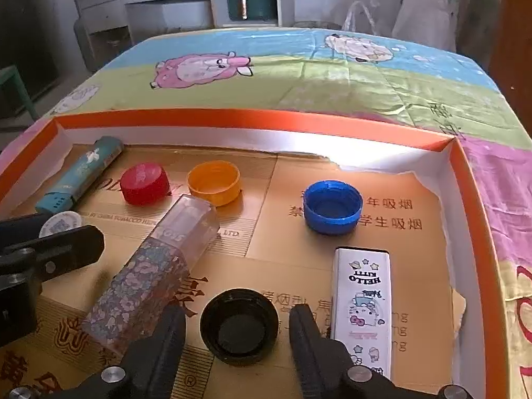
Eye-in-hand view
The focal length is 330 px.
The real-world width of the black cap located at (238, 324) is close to 3.0 cm.
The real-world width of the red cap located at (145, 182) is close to 2.9 cm.
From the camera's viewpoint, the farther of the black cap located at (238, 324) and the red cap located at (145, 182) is the red cap.
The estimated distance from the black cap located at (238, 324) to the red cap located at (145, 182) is 10.4 cm.
